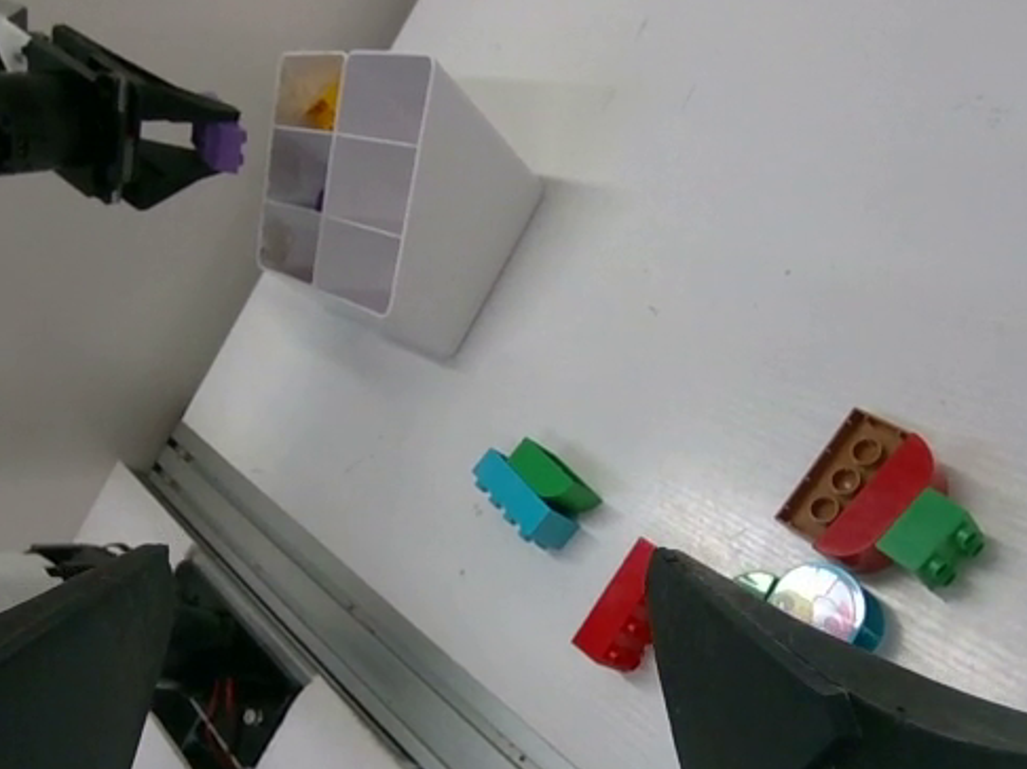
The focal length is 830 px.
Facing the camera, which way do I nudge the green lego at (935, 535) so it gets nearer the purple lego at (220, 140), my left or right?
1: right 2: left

1

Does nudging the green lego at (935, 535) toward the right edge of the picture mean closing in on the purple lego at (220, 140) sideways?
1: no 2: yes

1

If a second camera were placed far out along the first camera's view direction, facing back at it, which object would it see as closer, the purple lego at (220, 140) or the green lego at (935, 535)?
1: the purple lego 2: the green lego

1

